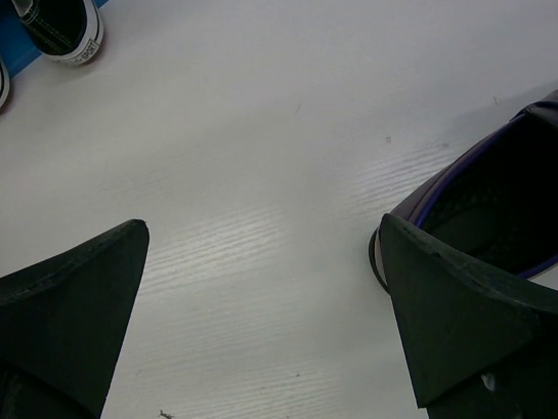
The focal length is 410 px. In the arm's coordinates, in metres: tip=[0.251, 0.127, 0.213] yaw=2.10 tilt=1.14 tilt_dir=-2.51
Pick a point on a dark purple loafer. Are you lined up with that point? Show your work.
Dark purple loafer: pixel (516, 204)
Spot straight below the gripper: (321, 257)
Gap right in the image ≈ 0.142 m
Gap up in the image ≈ 0.031 m
Image right, in the arm's axes = (cos(yaw), sin(yaw)) = (cos(2.10), sin(2.10)) = (-0.505, 0.863)
Image up, in the arm's axes = (-sin(yaw), cos(yaw)) = (-0.863, -0.505)
Move = gap right · image right + gap up · image up = 0.142 · (-0.505, 0.863) + 0.031 · (-0.863, -0.505) = (-0.098, 0.107) m
Target = tip + move = (0.251, 0.127) + (-0.098, 0.107) = (0.153, 0.234) m
Distance to move = √((-0.098)² + 0.107²) = 0.145 m
Lined up (within 0.02 m)? 0.145 ≥ 0.02, so no
